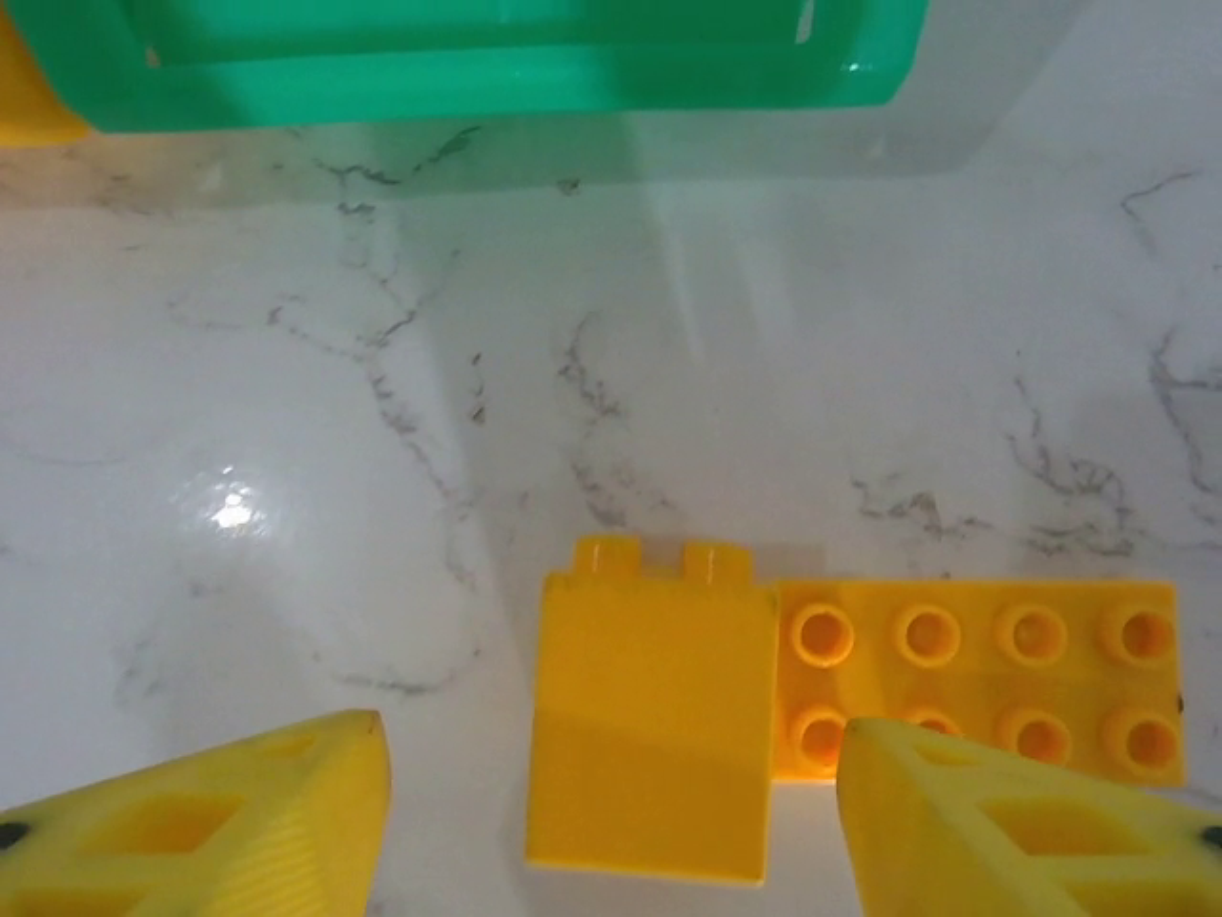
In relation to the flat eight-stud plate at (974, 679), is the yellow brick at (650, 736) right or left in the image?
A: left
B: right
A: left
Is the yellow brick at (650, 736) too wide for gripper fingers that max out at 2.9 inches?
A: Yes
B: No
B: No
